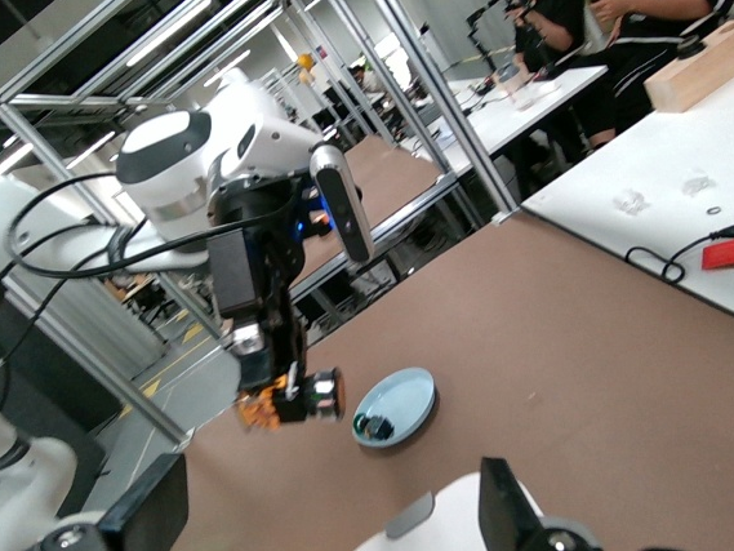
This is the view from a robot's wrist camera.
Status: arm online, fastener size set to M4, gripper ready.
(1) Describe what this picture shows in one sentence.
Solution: A white robot arm with a black gripper reaches over a brown tabletop holding a light blue plate with a small dark object on it, in a workshop with metal frames, white tables and people in the background.
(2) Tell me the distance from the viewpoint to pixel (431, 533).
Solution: about 477 mm
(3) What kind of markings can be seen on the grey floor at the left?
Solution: The floor has yellow line markings on it.
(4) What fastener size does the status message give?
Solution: M4
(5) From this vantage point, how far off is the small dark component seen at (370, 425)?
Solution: about 936 mm
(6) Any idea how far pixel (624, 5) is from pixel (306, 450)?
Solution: about 2314 mm
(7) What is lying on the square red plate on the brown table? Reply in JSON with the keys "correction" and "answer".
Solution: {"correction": "The plate is round and light blue, not square and red.", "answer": "a small dark object"}
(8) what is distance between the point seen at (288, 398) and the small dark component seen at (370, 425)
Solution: about 539 mm
